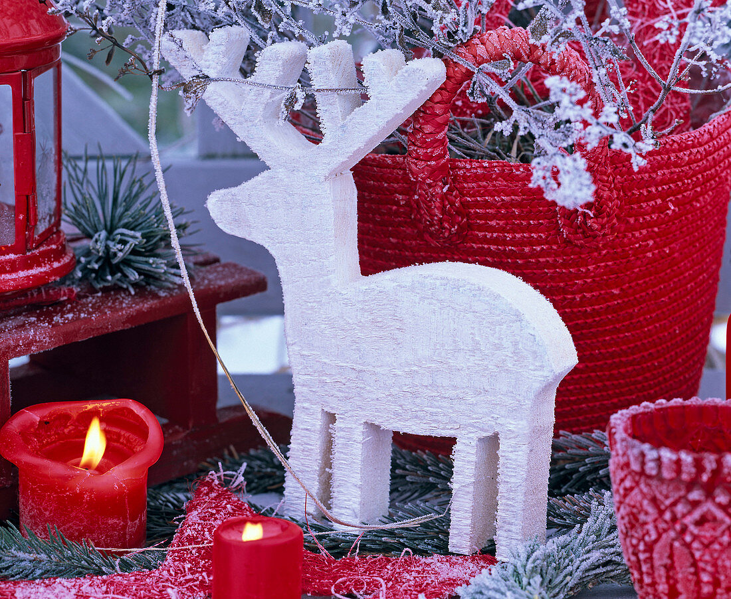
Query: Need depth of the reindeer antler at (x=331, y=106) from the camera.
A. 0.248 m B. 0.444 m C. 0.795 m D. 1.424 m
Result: C
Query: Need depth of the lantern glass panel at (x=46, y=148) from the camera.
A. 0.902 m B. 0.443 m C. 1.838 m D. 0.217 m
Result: A
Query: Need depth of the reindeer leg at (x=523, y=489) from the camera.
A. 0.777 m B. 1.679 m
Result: A
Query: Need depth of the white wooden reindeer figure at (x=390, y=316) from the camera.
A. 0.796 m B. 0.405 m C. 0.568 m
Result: A
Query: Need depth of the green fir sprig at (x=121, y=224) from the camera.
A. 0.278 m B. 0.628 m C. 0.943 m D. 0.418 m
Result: C
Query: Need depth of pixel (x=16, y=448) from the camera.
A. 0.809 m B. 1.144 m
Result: A
